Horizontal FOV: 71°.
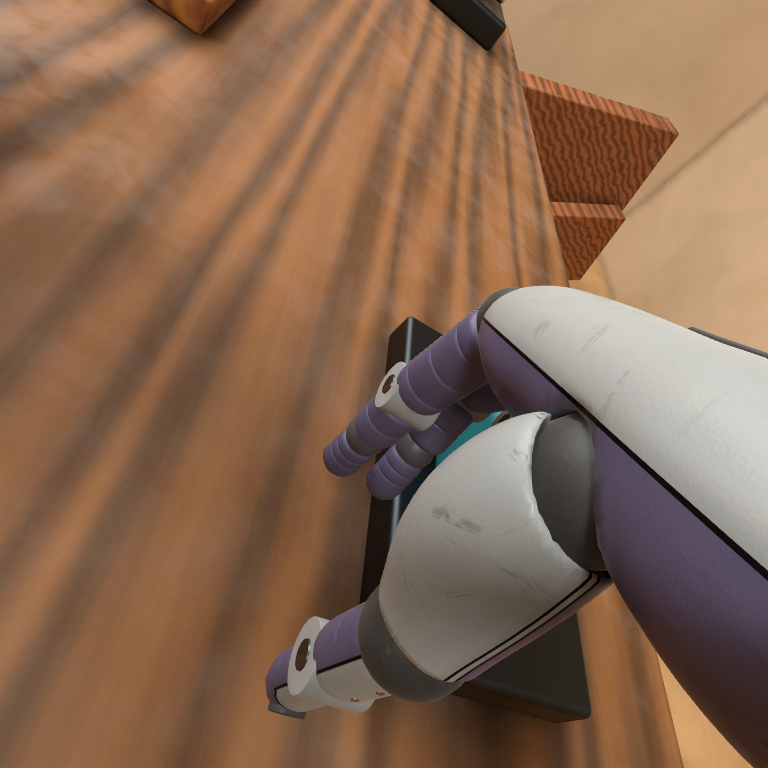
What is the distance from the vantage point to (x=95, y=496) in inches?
7.81

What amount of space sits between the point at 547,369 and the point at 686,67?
3346mm

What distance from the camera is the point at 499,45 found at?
105.5 cm

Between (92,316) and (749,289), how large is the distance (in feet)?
8.966

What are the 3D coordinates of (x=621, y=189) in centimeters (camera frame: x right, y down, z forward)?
(92.1, -75.5, 208.8)

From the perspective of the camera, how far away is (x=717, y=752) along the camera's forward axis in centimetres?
152.6

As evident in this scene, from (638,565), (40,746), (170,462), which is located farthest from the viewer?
(170,462)

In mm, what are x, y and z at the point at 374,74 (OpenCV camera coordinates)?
(-10, -337, 586)

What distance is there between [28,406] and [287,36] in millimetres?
457

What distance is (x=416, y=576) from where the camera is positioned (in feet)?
0.302

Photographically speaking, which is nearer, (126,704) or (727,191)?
(126,704)

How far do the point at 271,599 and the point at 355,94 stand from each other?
0.485 m

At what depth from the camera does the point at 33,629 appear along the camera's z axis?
16.8cm

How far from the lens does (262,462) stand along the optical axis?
247 millimetres

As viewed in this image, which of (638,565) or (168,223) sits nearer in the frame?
(638,565)

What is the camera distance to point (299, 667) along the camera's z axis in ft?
0.436

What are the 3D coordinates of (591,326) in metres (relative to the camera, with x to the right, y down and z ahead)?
(0.036, -0.010, 0.093)

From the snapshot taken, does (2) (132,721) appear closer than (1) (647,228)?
Yes

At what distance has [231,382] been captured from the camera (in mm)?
261

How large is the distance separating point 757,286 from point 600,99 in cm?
110.1

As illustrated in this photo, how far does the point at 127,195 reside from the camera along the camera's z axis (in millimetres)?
286

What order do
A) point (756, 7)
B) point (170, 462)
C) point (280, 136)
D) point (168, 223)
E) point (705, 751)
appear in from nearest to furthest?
point (170, 462), point (168, 223), point (280, 136), point (705, 751), point (756, 7)

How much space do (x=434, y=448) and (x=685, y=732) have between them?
179.7 centimetres
